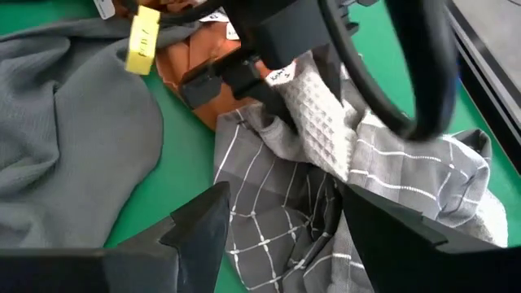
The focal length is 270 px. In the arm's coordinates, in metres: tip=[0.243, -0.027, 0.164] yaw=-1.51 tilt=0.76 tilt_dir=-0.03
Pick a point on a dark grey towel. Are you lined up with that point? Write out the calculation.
Dark grey towel: at (82, 122)
Where the gripper would land, going straight down: (262, 229)
Offset right in the image ≈ -0.182 m
Offset up in the image ≈ 0.099 m
Image right, in the arm's axes = (cos(yaw), sin(yaw)) = (cos(-1.51), sin(-1.51)) = (0.061, -0.998)
Image up, in the arm's axes = (-sin(yaw), cos(yaw)) = (0.998, 0.061)
Move = offset right * image right + offset up * image up = -0.182 * (0.061, -0.998) + 0.099 * (0.998, 0.061) = (0.088, 0.188) m
New position = tip + move = (0.243, -0.027) + (0.088, 0.188) = (0.331, 0.161) m
Length of the move = sqrt(0.088^2 + 0.188^2) = 0.208 m
Lined up (within 0.02 m)? 0.208 >= 0.02, so no
